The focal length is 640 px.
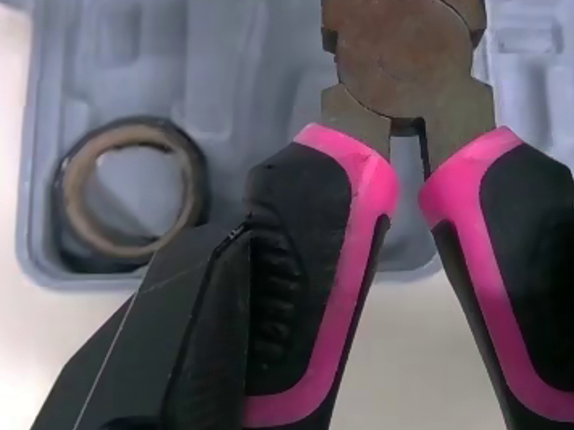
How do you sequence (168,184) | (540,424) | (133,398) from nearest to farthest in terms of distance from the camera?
(133,398)
(540,424)
(168,184)

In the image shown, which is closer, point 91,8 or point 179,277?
point 179,277

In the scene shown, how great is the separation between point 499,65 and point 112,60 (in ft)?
0.393

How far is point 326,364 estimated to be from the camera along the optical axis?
0.091m

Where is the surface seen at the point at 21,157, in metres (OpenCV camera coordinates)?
(-0.074, -0.017, 0.182)

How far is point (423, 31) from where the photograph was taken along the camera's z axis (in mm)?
105

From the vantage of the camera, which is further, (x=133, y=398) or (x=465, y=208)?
(x=465, y=208)

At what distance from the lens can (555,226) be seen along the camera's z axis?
9.1 centimetres

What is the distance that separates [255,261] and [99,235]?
0.102m

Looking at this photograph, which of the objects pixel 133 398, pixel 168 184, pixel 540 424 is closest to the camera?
pixel 133 398

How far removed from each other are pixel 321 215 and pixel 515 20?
13.7cm

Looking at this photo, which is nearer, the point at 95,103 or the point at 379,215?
the point at 379,215

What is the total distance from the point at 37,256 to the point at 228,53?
80 millimetres

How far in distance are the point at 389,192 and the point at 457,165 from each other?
0.037 ft

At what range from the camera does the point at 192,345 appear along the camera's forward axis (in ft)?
0.225

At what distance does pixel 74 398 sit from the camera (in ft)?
0.216

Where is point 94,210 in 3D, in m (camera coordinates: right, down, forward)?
(-0.055, -0.002, 0.188)

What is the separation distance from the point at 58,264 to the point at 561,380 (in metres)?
0.138

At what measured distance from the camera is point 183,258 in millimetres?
83

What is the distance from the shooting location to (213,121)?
0.191m

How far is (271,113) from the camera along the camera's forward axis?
192mm

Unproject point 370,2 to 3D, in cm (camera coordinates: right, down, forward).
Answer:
(1.4, -3.7, 10.7)

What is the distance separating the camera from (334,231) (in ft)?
0.305
